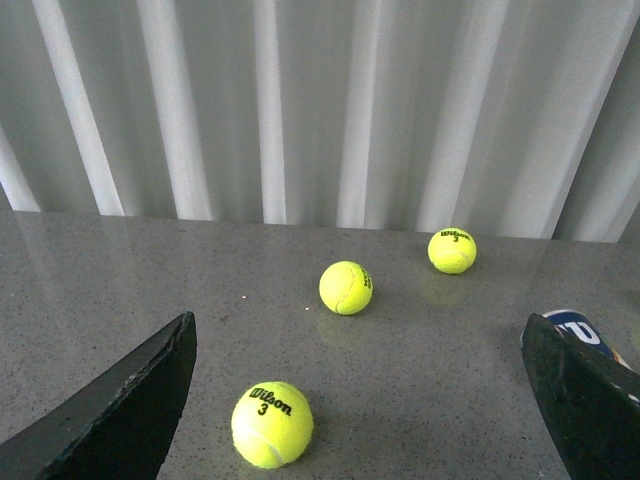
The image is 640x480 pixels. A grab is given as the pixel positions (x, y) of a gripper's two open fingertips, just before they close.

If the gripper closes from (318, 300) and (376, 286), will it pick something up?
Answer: Yes

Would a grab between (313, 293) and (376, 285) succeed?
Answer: Yes

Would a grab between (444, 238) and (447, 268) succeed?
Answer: Yes

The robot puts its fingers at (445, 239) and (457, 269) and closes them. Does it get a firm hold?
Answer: Yes

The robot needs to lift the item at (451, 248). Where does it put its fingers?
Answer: [[423, 243], [481, 255]]

